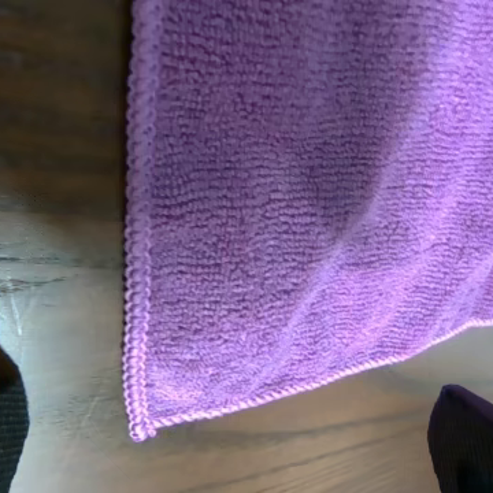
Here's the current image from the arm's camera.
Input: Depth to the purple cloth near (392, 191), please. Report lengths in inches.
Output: ~4.8 in
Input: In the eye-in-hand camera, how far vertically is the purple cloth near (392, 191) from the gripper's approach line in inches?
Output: up 1.3 in
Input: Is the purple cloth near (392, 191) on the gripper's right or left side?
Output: right
